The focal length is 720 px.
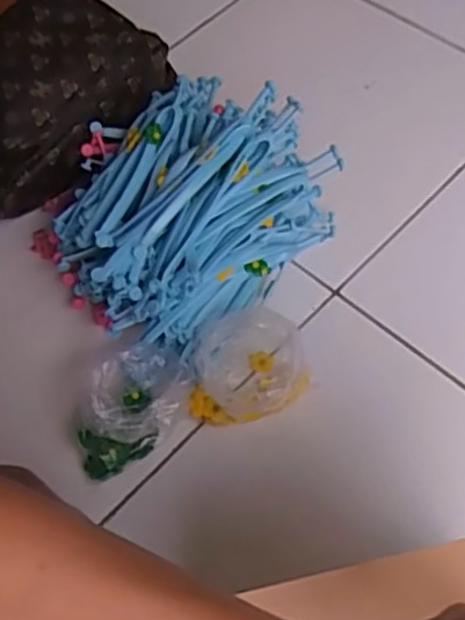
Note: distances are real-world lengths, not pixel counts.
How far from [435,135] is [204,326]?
0.39 metres

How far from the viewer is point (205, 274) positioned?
2.210ft

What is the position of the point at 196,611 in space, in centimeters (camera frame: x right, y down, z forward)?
(-1.4, 11.8, 28.0)

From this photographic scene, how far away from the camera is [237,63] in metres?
0.95

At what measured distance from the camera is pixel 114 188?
67.7cm

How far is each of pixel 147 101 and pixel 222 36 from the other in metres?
0.26

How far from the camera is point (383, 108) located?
0.90 metres

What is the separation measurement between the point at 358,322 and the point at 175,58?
445 millimetres

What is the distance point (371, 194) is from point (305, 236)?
0.505 ft

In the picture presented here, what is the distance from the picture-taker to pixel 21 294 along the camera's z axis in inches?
30.39

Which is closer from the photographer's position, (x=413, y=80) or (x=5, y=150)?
(x=5, y=150)

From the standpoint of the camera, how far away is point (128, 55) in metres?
0.74

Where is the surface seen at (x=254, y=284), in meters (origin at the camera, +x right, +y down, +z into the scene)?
(0.020, -0.025, 0.707)

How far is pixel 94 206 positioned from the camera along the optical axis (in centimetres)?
67.3

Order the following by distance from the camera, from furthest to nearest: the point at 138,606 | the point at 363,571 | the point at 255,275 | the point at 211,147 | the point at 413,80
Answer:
1. the point at 413,80
2. the point at 255,275
3. the point at 211,147
4. the point at 363,571
5. the point at 138,606

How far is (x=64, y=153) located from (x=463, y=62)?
0.52 m

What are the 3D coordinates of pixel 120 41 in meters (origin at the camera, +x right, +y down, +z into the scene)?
(-0.117, -0.278, 0.742)

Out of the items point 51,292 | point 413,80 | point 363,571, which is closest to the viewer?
point 363,571

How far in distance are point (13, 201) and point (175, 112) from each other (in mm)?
189

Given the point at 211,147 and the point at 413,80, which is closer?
the point at 211,147

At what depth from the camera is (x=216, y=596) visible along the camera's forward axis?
28.8cm

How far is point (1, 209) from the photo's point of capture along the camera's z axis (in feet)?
2.39

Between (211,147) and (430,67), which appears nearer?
(211,147)
